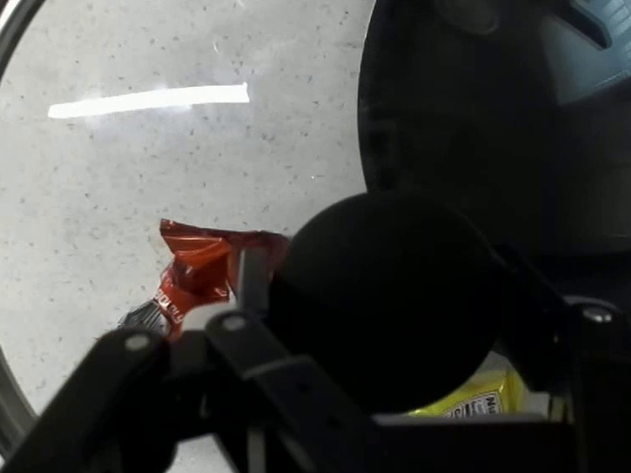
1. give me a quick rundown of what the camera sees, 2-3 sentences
Black gripper parts and a dark rounded shape fill the lower middle of the view, over a pale surface. A crumpled red wrapper is on the left and part of a yellow package shows at the bottom. A large glossy black item with a curved edge takes up the upper right.
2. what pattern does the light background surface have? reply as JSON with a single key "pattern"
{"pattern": "speckled"}
3. Need to know the nearer one: the spot seen at 386,302 or the surface at 604,324.
The surface at 604,324 is the nearer one.
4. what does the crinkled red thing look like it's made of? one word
Plastic
